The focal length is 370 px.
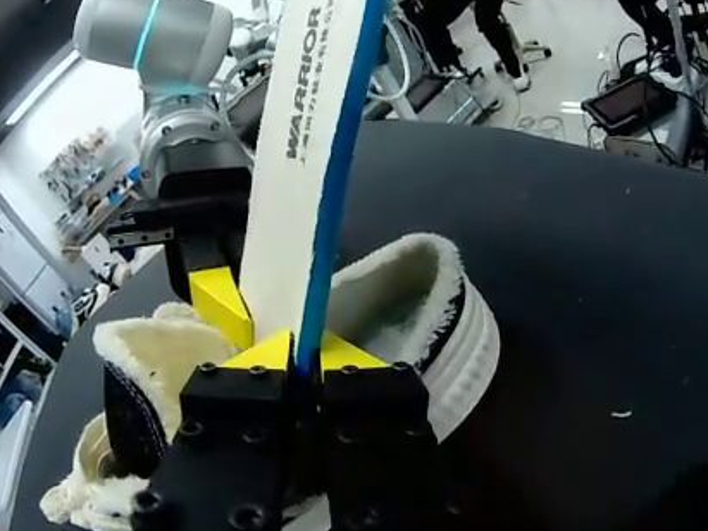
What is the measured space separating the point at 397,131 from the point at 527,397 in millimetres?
307

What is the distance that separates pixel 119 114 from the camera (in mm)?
3432

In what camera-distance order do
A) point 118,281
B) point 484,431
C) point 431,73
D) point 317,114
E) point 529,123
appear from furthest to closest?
point 431,73 > point 529,123 > point 118,281 > point 484,431 > point 317,114

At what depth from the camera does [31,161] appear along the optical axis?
10.233ft

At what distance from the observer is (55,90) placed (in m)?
2.954

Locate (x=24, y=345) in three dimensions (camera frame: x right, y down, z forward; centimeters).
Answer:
(-304.4, 96.4, 236.8)

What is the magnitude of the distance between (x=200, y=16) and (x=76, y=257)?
14.090ft

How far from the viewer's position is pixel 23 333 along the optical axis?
2.382 metres

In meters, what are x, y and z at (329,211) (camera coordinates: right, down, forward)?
(-0.006, -0.013, 0.090)

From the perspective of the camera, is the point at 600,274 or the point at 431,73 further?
the point at 431,73

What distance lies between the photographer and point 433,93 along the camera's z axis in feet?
5.069

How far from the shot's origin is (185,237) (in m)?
0.191

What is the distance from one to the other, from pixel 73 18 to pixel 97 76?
86.6 cm

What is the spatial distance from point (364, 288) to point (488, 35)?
206.3 cm

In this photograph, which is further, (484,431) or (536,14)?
(536,14)

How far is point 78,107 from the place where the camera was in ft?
10.456

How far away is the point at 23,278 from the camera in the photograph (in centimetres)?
281.1

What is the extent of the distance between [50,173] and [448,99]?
4.588 metres

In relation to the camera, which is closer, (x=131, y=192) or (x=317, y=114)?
(x=317, y=114)

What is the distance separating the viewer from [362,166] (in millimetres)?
356

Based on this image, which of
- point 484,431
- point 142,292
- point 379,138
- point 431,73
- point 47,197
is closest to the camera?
point 484,431

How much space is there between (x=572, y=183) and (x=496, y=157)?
71 millimetres

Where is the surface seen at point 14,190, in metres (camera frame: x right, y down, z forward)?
(-4.259, -0.733, 3.044)
